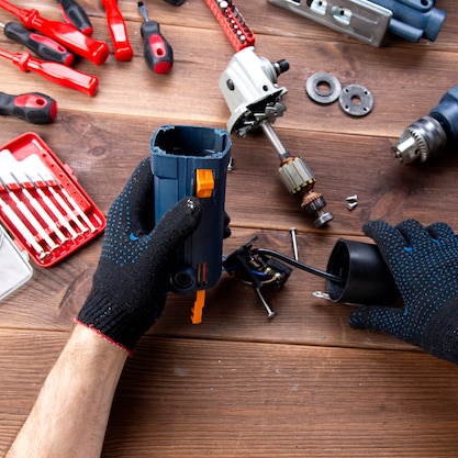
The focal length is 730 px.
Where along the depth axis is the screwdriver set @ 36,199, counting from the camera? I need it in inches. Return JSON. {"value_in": 29.3}
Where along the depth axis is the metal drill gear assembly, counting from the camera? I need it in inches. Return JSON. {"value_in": 29.6}
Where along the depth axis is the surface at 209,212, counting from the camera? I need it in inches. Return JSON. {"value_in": 25.2}
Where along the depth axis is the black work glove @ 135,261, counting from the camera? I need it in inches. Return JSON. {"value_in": 25.4}
